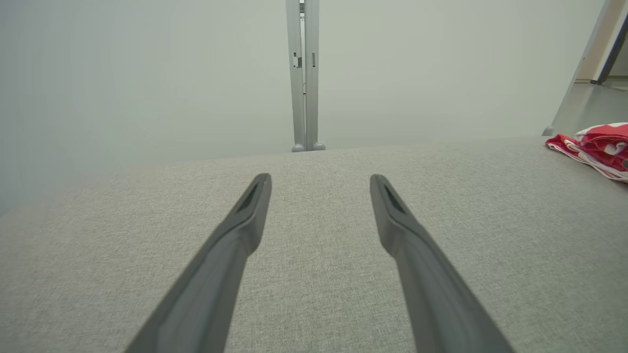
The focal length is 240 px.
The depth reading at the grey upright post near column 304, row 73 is 65.5 centimeters.
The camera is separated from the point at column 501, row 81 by 77.1 centimeters.
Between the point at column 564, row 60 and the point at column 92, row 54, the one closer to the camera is the point at column 92, row 54.
